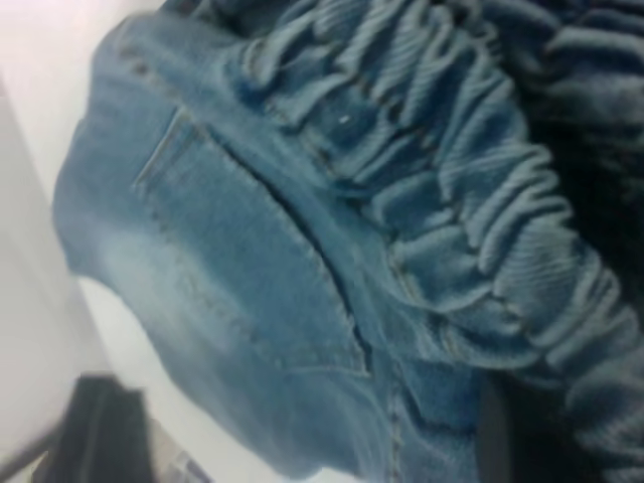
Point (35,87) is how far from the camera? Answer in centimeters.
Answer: 36.9 centimeters
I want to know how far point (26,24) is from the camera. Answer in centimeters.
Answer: 31.9 centimeters
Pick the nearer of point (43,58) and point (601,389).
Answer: Point (601,389)
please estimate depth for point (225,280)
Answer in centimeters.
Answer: 27.8 centimeters
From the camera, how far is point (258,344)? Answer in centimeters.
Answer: 29.8 centimeters
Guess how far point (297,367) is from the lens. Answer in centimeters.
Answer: 27.5 centimeters
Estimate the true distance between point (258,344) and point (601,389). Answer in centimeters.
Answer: 20.6 centimeters
